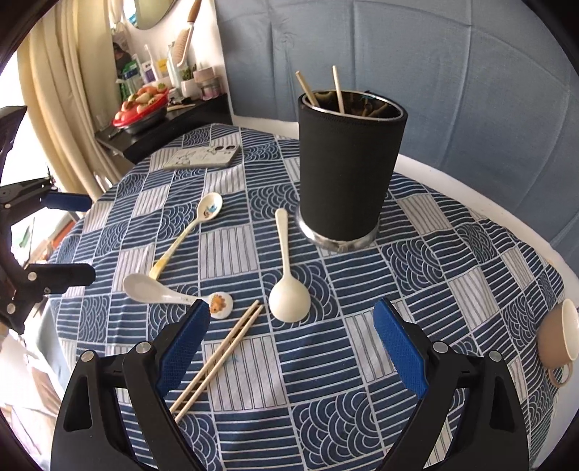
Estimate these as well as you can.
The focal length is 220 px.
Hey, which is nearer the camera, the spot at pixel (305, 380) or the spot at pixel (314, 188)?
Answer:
The spot at pixel (305, 380).
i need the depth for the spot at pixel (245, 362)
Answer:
About 19.0cm.
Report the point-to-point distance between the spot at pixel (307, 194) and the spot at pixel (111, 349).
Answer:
About 31.1cm.
